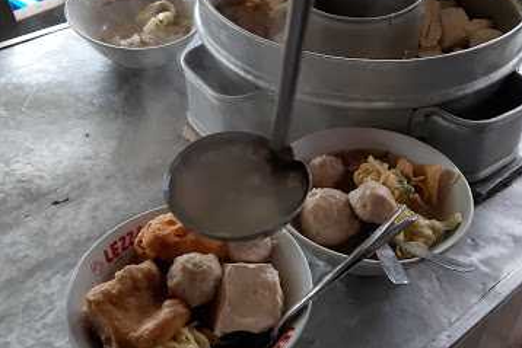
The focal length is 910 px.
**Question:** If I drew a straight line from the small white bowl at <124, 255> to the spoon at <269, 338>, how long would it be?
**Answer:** approx 129 mm

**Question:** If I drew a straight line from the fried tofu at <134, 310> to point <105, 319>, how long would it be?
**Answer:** approx 23 mm

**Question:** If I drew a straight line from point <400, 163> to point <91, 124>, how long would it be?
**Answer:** approx 319 mm

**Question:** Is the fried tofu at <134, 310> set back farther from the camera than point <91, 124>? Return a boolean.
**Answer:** False

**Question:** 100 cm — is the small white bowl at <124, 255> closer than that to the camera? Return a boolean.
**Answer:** True

